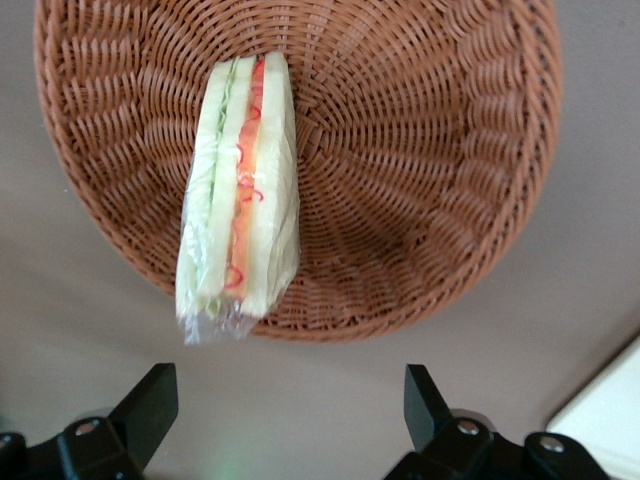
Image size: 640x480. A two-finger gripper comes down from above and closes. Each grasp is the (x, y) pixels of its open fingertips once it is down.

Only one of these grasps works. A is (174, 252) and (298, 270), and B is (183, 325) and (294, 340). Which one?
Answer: A

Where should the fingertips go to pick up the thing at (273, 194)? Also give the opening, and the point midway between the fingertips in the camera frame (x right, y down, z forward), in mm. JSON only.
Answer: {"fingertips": [[162, 224], [299, 240]], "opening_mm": 74, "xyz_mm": [-48, -7, 202]}

